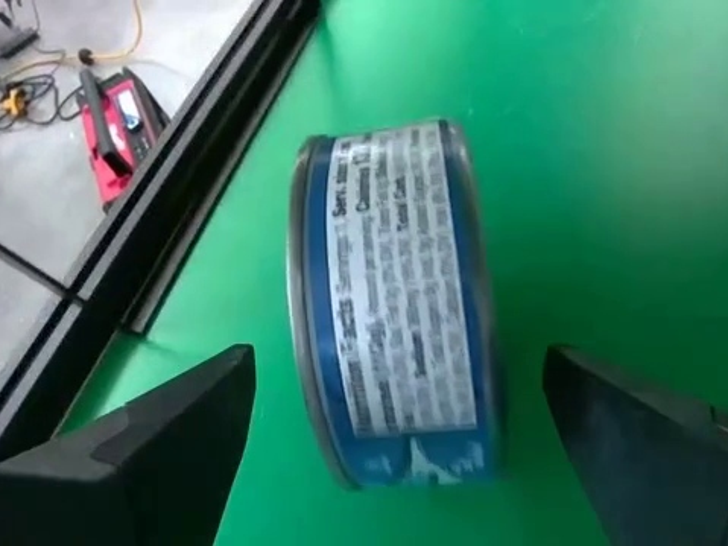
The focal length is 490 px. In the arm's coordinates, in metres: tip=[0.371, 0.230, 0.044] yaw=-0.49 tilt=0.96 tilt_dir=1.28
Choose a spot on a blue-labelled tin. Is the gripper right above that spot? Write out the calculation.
Blue-labelled tin: pixel (389, 298)
Where the gripper would land: (402, 364)
Error right in the picture ~ 0.002 m
Error up in the picture ~ 0.003 m
Picture right, in the arm's axes = (cos(yaw), sin(yaw)) = (cos(-0.49), sin(-0.49)) = (0.882, -0.471)
Picture up, in the arm's axes = (-sin(yaw), cos(yaw)) = (0.471, 0.882)
Move = error right * picture right + error up * picture up = 0.002 * (0.882, -0.471) + 0.003 * (0.471, 0.882) = (0.003, 0.002) m
New position = tip + move = (0.371, 0.230) + (0.003, 0.002) = (0.374, 0.232) m
Distance to move = sqrt(0.003**2 + 0.002**2) = 0.004 m
Lined up (within 0.02 m)? 0.004 < 0.02, so yes
